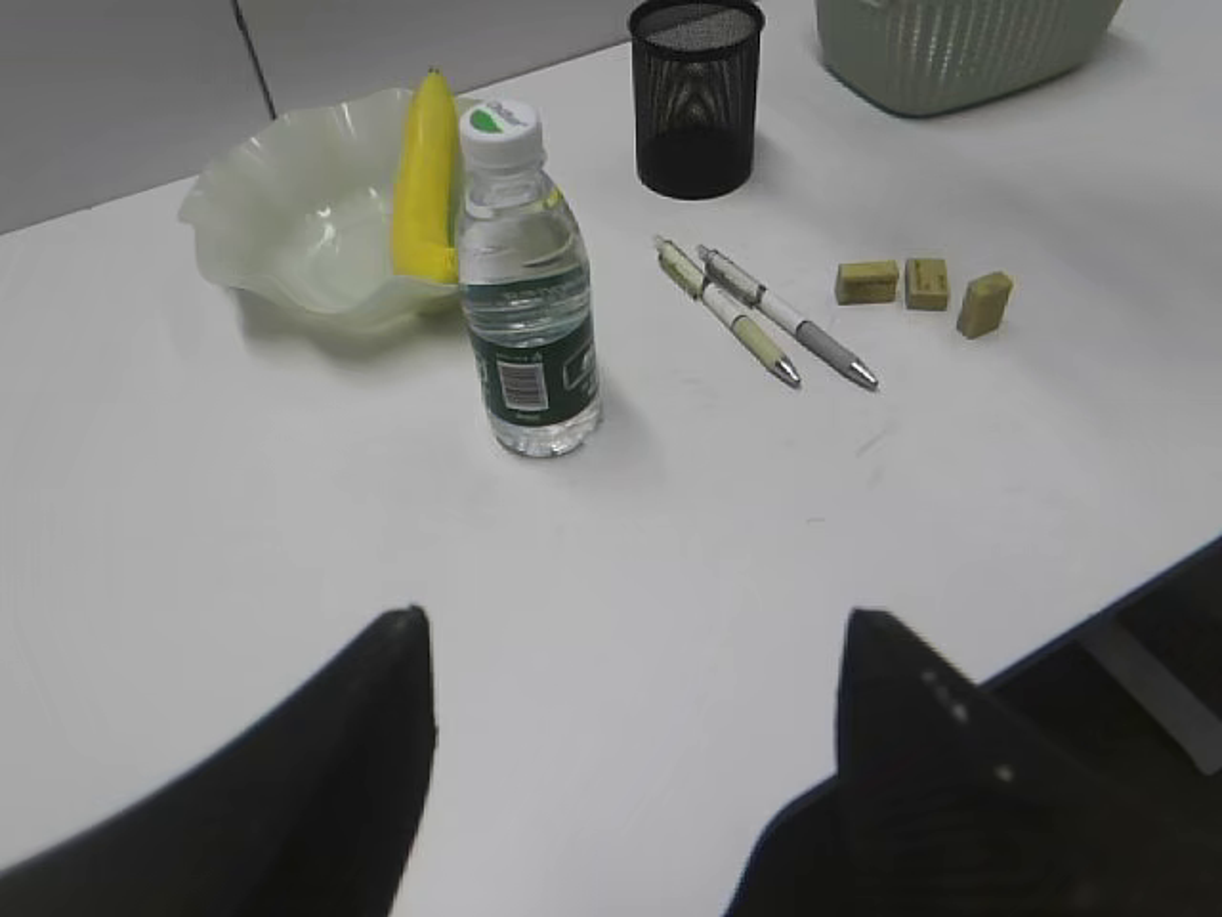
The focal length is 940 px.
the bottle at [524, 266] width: 5.5 centimeters
